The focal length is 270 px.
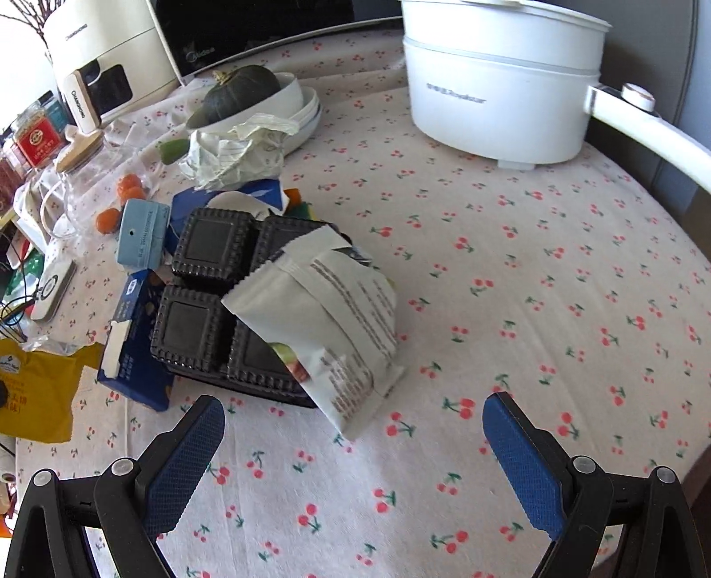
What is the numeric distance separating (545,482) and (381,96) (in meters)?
0.523

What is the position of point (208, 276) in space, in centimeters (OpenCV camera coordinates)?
(-8.5, -1.2, 17.1)

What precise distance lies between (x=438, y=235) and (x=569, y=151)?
0.209 m

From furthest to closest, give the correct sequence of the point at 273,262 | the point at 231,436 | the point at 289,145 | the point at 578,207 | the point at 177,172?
the point at 177,172 > the point at 289,145 > the point at 578,207 > the point at 231,436 > the point at 273,262

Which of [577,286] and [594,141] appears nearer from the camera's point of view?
[577,286]

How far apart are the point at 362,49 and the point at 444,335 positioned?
1.483 ft

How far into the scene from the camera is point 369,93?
1.428 ft

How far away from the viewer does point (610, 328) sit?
0.171m

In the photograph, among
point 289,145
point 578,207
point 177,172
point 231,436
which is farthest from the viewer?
point 177,172

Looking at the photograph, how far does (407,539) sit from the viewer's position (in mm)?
124

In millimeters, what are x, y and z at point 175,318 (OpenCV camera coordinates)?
(-106, 13, 165)

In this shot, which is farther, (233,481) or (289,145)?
(289,145)

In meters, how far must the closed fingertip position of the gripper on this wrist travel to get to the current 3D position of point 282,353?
0.042

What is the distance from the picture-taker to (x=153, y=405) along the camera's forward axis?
0.607 feet

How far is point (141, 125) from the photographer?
38.0 centimetres

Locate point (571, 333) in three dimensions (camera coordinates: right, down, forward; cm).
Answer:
(14.9, 2.5, 17.7)

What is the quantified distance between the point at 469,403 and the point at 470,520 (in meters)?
0.068

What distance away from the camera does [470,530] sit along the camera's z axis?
0.120 meters

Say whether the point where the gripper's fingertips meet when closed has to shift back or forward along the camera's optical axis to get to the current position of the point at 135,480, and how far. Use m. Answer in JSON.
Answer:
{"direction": "back", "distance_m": 0.075}

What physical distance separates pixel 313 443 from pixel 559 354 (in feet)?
0.541

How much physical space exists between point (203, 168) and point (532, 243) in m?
0.264

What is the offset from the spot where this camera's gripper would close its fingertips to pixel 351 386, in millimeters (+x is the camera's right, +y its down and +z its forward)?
(-2, 10, 28)

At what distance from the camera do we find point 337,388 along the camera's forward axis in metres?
0.155

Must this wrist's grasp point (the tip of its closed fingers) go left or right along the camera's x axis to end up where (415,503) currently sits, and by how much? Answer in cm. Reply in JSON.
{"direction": "right", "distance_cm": 3.1}

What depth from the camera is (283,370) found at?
0.521 ft

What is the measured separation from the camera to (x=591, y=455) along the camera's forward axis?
0.412ft

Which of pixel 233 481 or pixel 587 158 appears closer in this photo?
pixel 233 481
